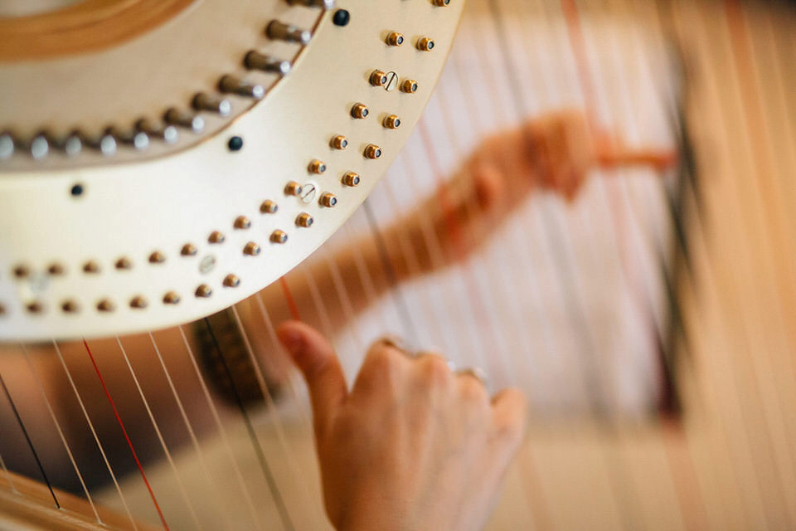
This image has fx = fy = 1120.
1. What is the distance between the camera and the silver screw on harp @ (287,32)? Tell me briefly.
Estimated at 527 millimetres.
